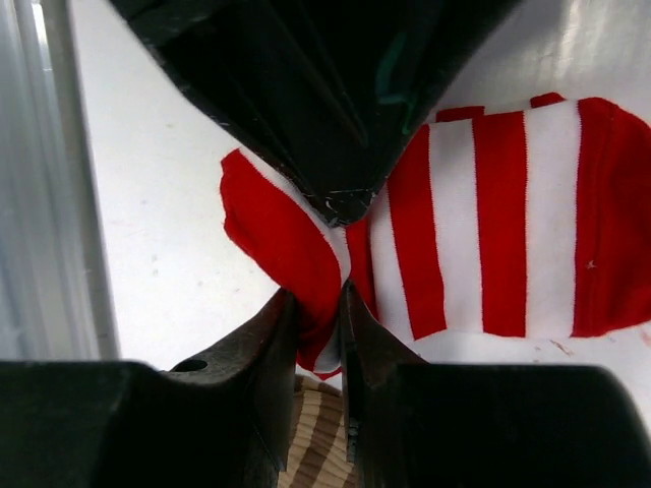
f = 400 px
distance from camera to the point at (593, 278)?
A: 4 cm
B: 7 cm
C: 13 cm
C
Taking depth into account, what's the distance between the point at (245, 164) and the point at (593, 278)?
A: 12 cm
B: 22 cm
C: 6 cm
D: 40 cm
A
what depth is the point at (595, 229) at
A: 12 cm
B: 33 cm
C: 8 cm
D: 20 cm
A
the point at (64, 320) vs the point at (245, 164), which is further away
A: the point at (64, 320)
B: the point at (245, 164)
A
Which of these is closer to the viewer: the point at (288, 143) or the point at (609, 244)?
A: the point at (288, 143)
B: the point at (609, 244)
A
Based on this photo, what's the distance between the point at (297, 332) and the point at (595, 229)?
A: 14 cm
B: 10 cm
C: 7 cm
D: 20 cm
B
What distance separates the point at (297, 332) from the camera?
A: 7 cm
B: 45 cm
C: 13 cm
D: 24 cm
C
